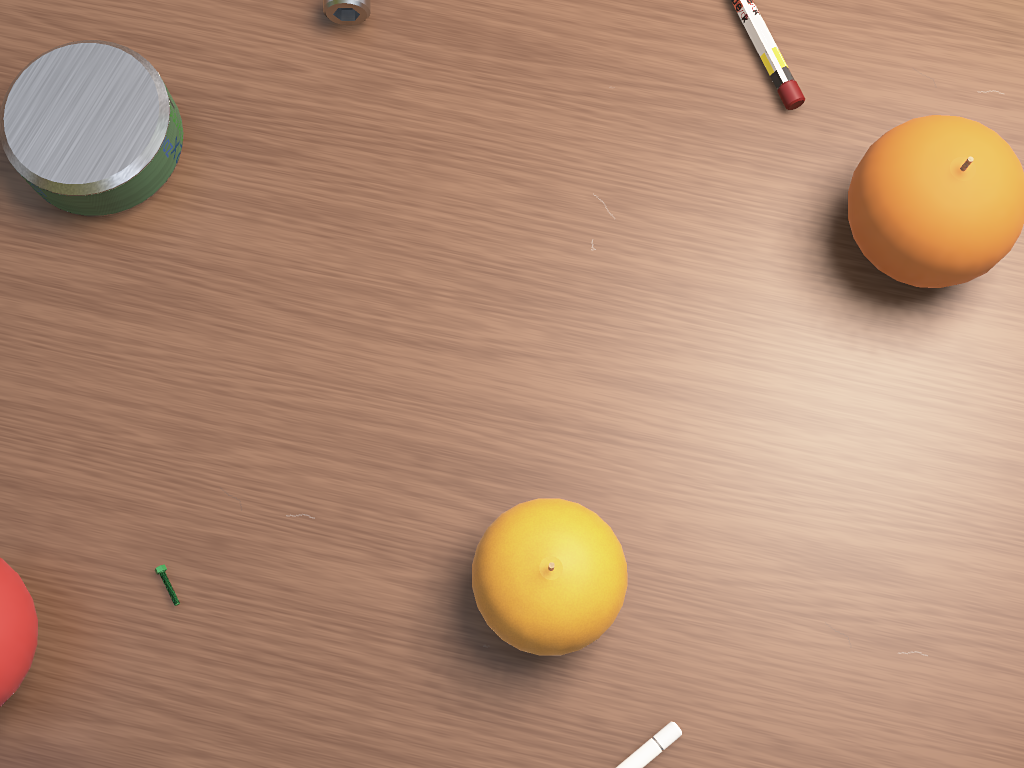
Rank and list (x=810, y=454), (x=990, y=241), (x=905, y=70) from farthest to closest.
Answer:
(x=905, y=70)
(x=810, y=454)
(x=990, y=241)

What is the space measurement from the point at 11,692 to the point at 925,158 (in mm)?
472

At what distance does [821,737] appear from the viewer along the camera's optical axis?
57.5 centimetres

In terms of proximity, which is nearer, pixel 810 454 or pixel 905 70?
pixel 810 454

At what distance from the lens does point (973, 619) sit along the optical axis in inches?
23.17

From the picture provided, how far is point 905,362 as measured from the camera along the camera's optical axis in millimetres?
621

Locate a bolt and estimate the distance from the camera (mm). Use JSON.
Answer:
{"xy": [167, 583], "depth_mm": 591}

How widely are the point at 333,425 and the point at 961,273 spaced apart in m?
0.31

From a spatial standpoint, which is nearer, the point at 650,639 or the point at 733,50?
the point at 650,639

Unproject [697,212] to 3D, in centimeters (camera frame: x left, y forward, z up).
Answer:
(-9.5, 64.2, 8.8)

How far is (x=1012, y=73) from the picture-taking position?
66.1 centimetres

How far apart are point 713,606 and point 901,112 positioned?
0.28m

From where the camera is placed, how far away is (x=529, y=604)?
1.743 feet

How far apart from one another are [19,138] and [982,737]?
0.54m

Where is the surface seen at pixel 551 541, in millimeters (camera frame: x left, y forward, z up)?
(-17, 536, -67)

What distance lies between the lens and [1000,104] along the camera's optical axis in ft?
2.15

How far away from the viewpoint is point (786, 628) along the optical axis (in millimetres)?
588

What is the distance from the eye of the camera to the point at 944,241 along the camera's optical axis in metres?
0.57
